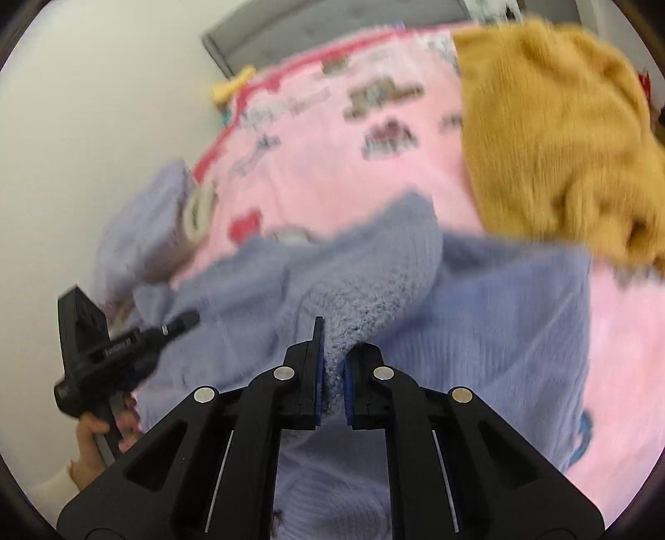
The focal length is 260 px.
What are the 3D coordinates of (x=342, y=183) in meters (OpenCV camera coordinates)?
(0.014, -0.128, 0.377)

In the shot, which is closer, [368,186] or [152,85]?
[368,186]

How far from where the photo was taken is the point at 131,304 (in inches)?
19.06

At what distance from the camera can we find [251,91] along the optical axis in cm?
98.2

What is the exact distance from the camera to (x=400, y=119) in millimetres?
391

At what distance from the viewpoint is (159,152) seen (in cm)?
82.7

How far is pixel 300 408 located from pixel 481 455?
56mm

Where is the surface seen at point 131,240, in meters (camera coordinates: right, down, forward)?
(-0.446, -0.059, 0.432)

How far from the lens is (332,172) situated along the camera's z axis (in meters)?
0.40

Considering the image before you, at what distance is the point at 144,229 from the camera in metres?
0.43

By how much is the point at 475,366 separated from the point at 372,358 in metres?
0.11

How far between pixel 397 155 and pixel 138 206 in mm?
596

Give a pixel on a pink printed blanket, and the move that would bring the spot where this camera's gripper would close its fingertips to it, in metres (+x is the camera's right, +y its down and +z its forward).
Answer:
(333, 166), offset (-0.002, -0.207, 0.282)

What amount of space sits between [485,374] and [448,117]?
15.19 inches

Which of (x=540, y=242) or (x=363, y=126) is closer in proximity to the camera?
(x=540, y=242)

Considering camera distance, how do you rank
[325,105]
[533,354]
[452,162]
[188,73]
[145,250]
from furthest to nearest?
[188,73], [325,105], [145,250], [452,162], [533,354]

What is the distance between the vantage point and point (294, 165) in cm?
47.5

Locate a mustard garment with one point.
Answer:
(540, 146)

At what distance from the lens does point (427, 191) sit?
29.4 centimetres
